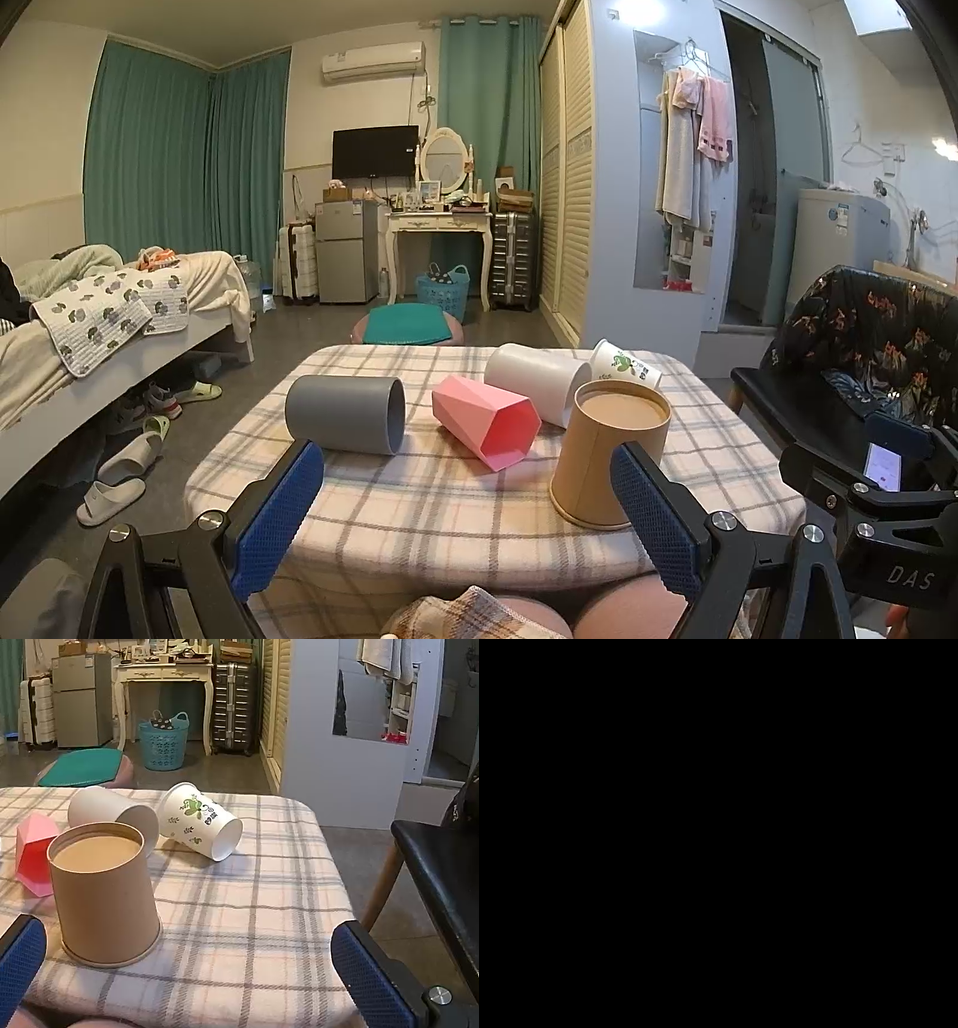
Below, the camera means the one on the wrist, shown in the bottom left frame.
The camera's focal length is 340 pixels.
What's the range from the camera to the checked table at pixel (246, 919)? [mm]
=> Roughly 303 mm
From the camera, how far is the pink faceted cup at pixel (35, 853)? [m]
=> Roughly 0.281 m
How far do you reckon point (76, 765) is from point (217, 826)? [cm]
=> Roughly 61.3 cm
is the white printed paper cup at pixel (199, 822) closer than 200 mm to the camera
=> No
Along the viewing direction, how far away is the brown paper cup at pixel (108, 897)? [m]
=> Roughly 0.215 m
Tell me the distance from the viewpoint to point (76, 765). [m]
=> Roughly 0.798 m
